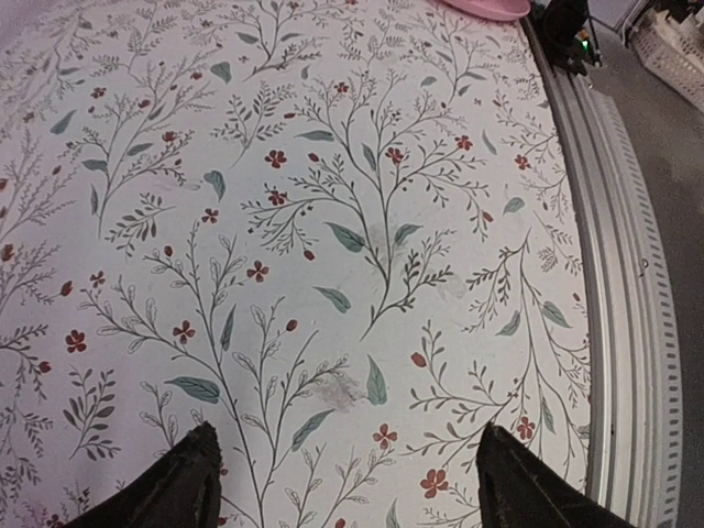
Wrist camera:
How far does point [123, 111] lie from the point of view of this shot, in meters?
Approx. 0.274m
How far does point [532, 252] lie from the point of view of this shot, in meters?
Approx. 0.285m
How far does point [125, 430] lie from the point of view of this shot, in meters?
Approx. 0.184m
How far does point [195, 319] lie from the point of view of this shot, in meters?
Approx. 0.221m
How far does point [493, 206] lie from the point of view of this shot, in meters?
Approx. 0.295m
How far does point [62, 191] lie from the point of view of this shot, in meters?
Approx. 0.236m
